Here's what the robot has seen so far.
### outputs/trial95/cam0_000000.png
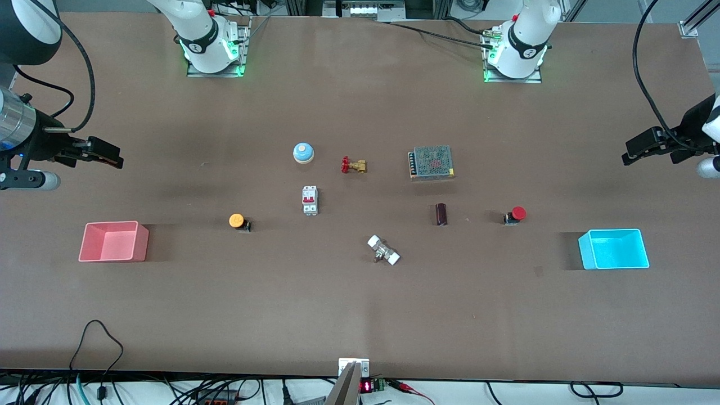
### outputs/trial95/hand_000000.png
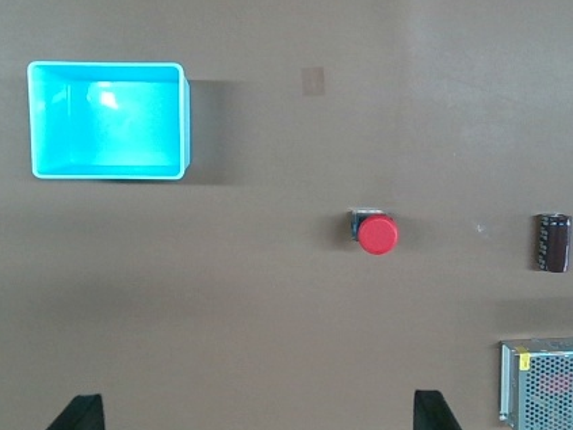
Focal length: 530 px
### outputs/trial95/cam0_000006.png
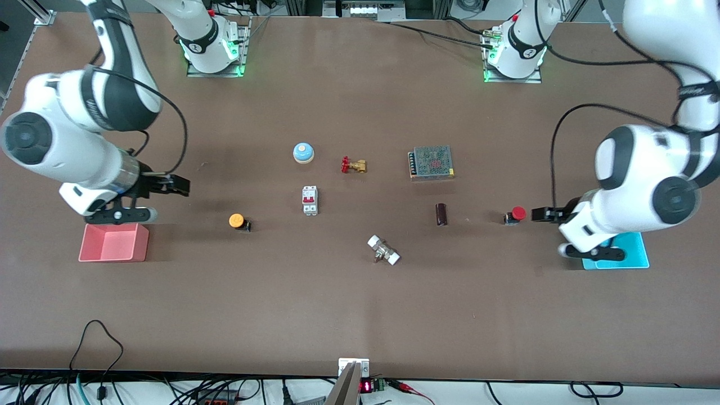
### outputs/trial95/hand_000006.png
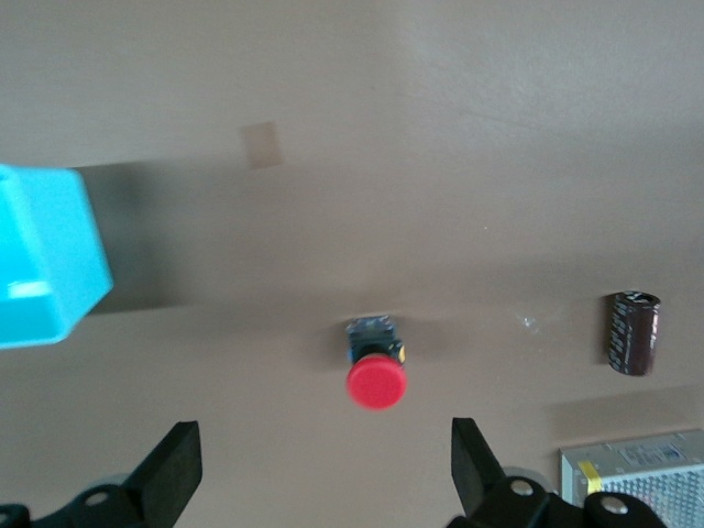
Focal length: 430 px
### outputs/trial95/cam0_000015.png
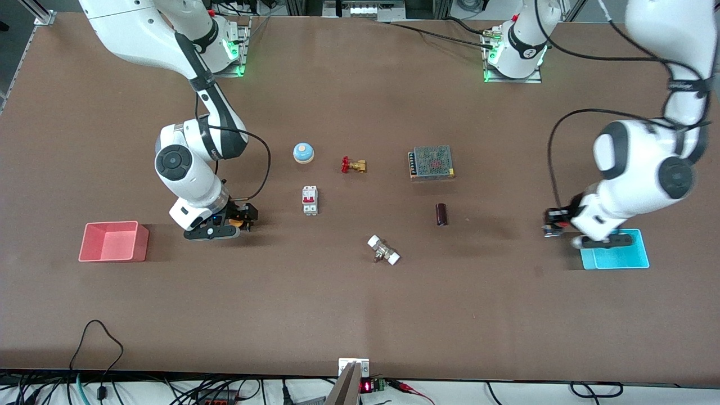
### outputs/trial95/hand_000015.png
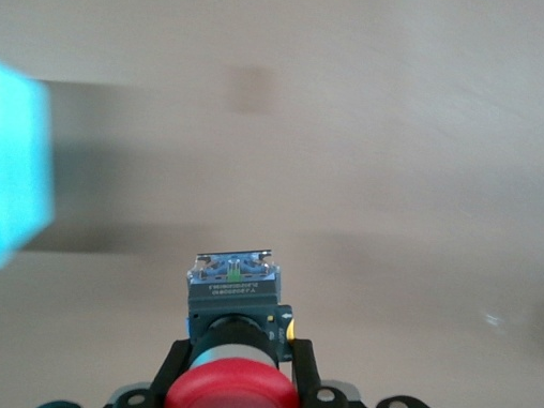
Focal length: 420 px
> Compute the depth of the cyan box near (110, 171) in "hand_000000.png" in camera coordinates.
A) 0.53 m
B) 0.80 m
A
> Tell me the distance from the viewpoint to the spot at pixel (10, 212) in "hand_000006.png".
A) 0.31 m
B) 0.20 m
A
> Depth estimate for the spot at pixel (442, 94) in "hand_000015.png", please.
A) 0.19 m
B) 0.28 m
B
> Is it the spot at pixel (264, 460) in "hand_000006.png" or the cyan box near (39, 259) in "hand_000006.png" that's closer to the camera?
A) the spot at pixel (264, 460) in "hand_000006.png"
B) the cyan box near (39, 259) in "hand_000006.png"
B
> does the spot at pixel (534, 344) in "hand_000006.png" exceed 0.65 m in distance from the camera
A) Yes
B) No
B
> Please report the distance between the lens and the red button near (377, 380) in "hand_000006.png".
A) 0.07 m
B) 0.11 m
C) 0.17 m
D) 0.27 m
D
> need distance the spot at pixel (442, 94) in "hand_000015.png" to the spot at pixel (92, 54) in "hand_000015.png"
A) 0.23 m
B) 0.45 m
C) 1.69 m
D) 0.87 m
A
